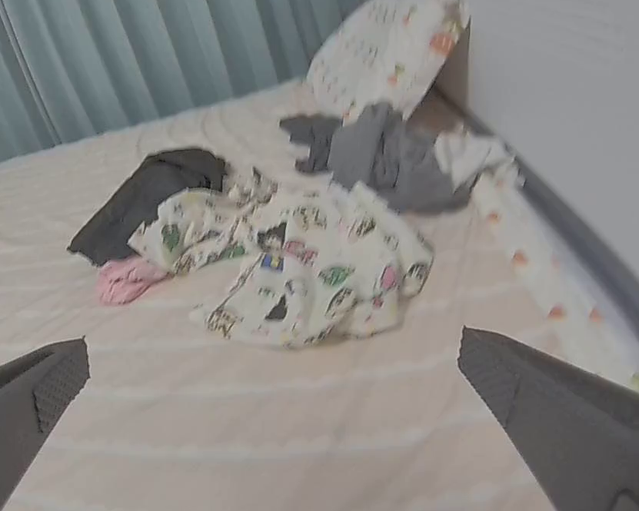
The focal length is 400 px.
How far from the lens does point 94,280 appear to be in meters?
0.677

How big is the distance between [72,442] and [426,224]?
1.904 feet

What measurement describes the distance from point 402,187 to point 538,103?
24.8cm

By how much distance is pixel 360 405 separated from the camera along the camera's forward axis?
42.8cm

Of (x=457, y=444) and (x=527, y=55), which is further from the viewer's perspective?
(x=527, y=55)

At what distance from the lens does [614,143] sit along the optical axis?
392 millimetres

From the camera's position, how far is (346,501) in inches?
14.00

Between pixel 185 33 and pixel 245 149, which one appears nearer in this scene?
pixel 245 149

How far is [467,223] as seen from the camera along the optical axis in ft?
2.020

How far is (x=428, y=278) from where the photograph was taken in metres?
0.548

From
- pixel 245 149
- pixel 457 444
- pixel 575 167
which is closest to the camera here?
pixel 457 444

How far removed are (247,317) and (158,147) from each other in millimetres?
841

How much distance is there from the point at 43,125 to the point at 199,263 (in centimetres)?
168.0

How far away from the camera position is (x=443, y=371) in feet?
1.429

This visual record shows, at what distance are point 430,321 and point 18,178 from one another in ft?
4.969

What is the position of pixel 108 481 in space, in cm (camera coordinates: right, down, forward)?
(-21.8, 26.2, 39.1)

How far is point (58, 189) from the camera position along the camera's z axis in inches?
42.06

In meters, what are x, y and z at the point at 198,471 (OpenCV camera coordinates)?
(-0.117, 0.230, 0.396)

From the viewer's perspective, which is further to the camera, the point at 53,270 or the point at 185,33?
the point at 185,33

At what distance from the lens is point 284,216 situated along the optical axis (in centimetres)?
63.3

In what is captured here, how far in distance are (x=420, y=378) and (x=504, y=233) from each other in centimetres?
26.2

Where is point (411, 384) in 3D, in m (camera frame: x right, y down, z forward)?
(0.098, 0.140, 0.434)

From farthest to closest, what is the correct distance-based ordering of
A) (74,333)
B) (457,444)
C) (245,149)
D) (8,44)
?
1. (8,44)
2. (245,149)
3. (74,333)
4. (457,444)
